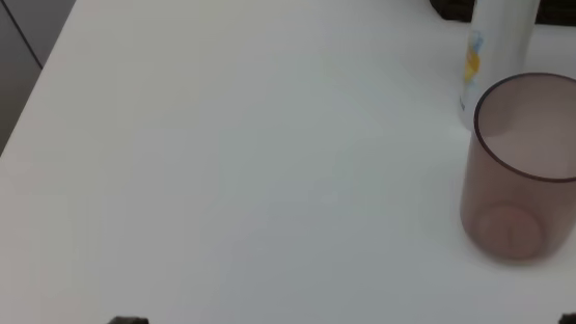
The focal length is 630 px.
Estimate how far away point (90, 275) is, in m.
0.37
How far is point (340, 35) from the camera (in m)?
0.48
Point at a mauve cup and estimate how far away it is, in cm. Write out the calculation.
Location: (545, 142)
Opposite edges: (478, 244), (575, 81)
Apparent size = sqrt((575 - 478)**2 + (244 - 81)**2) = 190 px
Physical size ~ 10.1 cm
Distance from the camera = focal length * physical size / apparent size = 630 * 10.1 / 190 = 33.5 cm
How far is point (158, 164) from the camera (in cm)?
41.4
